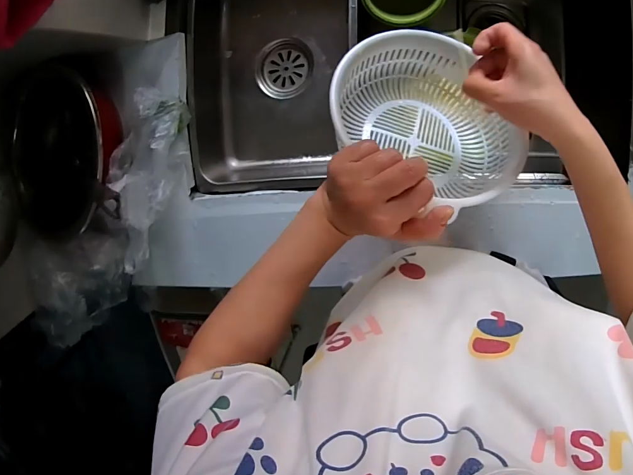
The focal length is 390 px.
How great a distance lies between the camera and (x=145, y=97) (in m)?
0.473

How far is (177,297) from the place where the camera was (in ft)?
2.760

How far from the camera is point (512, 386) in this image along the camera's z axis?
0.748ft

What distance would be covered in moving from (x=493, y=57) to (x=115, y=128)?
525 mm

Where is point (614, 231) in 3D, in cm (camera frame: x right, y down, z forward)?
(27.0, -0.5, 28.0)

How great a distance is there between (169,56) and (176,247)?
282 mm

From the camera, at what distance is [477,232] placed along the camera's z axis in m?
0.471

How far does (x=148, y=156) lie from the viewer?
46.8 centimetres

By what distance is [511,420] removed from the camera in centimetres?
20.9

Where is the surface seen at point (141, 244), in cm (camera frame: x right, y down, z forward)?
(-24.8, 1.0, 50.4)

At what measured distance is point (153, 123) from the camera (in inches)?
18.65

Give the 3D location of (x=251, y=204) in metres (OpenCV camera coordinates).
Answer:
(-0.091, -0.044, 0.529)

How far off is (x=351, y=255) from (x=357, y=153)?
224mm

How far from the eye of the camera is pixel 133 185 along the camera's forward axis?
492 mm

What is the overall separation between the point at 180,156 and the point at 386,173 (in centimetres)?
35.2

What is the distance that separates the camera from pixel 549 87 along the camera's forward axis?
26.7 cm
